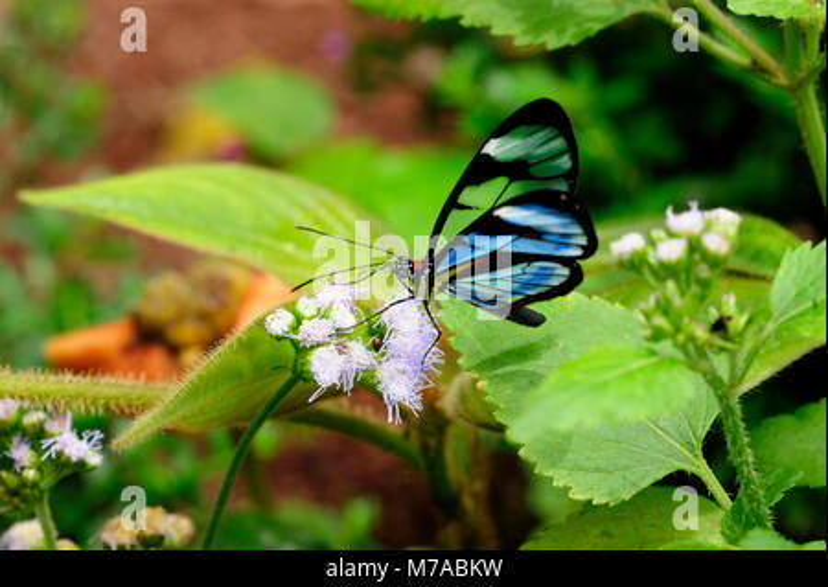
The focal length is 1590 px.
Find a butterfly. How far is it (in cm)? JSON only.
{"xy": [508, 223], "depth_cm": 25.0}
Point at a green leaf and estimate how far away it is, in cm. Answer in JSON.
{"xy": [218, 212], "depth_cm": 32.2}
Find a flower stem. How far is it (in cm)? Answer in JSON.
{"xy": [738, 446], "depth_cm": 23.8}
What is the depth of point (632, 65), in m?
0.444
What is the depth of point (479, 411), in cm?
26.4
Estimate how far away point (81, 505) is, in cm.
38.7
